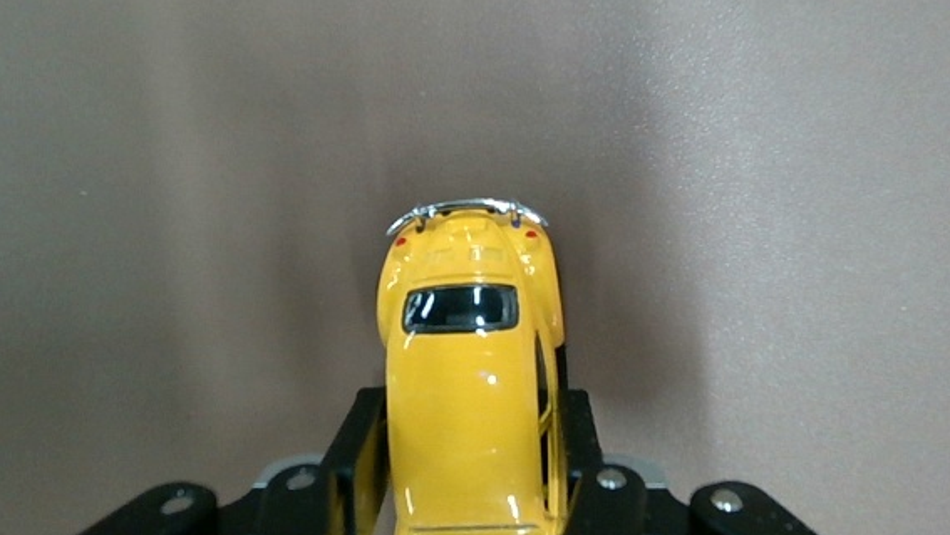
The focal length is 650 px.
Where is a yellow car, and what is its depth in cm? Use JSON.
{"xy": [468, 289], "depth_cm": 14.7}
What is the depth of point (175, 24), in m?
0.176
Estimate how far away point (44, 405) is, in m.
0.186
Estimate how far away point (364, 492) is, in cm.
13.4
